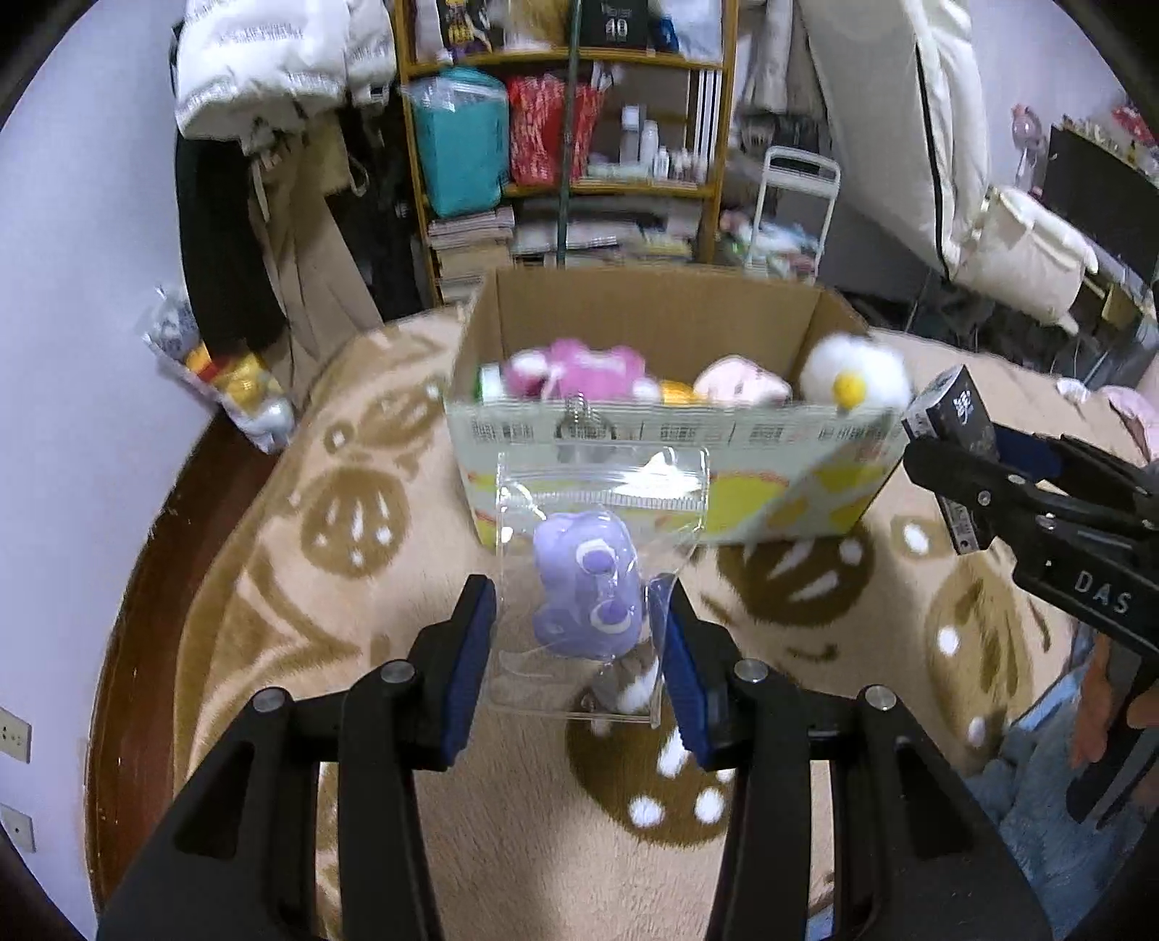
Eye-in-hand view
**Suppose the purple plush toy is centered in the frame; which way should the camera turn to center the tissue pack instead, left or right? Answer in JSON.**
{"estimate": "right"}

**To put the tissue pack at the image centre by turning the camera, should the camera turn right or left? Answer in JSON.**
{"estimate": "right"}

**To push the open cardboard box @ (773,470) off the farther of the photo's left and right edges, which side of it do I poke, left or right? Answer in JSON.**
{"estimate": "right"}

